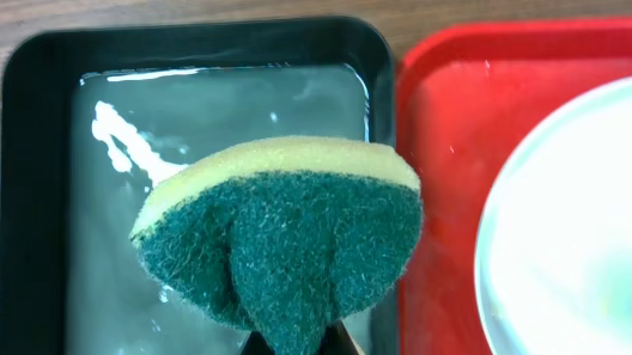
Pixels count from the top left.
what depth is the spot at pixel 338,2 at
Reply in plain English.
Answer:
The spot at pixel 338,2 has a depth from the camera of 22.1 cm.
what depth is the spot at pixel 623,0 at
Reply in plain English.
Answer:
The spot at pixel 623,0 has a depth from the camera of 21.3 cm.
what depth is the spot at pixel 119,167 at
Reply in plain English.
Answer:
The spot at pixel 119,167 has a depth from the camera of 21.7 cm.
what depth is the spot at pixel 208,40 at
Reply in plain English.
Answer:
The spot at pixel 208,40 has a depth from the camera of 19.0 cm.
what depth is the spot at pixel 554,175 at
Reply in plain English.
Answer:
The spot at pixel 554,175 has a depth from the camera of 20.0 cm.
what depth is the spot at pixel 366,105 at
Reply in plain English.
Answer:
The spot at pixel 366,105 has a depth from the camera of 21.2 cm.
